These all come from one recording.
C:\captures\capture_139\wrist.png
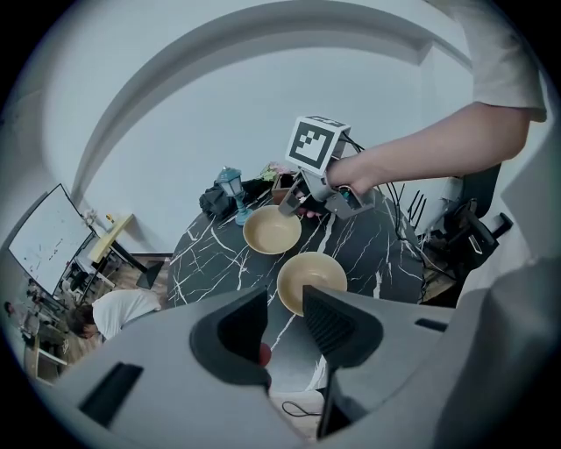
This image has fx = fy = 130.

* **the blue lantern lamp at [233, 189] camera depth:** 35.4 cm
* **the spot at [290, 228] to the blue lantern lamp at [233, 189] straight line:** 20.1 cm
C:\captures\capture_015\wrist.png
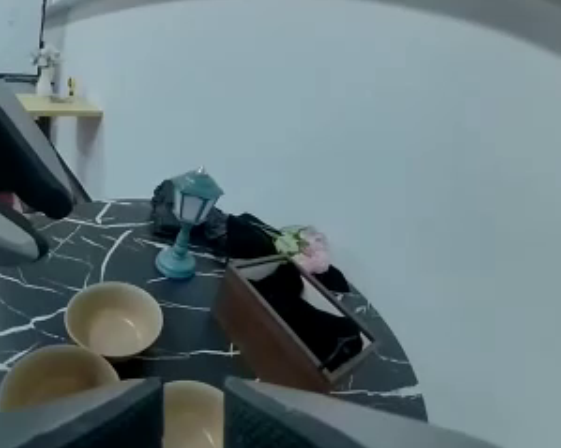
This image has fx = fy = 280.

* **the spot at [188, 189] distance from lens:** 38.8 cm
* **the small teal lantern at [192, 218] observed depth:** 41.4 cm
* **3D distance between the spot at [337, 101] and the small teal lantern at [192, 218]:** 44.5 cm
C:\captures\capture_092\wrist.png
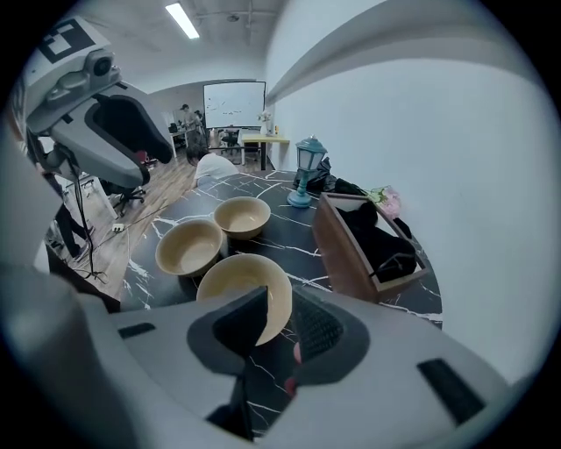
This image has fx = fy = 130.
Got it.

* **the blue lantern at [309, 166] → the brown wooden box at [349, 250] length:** 22.5 cm
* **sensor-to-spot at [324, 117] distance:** 76.1 cm
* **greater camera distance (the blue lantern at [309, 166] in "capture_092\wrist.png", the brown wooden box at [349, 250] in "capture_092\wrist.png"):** The blue lantern
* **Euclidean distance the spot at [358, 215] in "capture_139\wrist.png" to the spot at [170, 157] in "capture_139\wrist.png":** 101.9 cm
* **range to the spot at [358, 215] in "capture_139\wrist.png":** 36.7 cm
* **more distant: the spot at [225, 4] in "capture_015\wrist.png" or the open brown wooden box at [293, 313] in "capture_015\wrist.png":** The spot at [225, 4] in "capture_015\wrist.png"
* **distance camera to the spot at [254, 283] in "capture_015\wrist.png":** 42.6 cm
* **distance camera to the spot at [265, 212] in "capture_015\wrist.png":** 80.6 cm
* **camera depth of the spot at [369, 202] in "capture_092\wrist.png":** 25.7 cm
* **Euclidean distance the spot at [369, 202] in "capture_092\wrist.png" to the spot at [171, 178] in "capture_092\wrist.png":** 299.8 cm
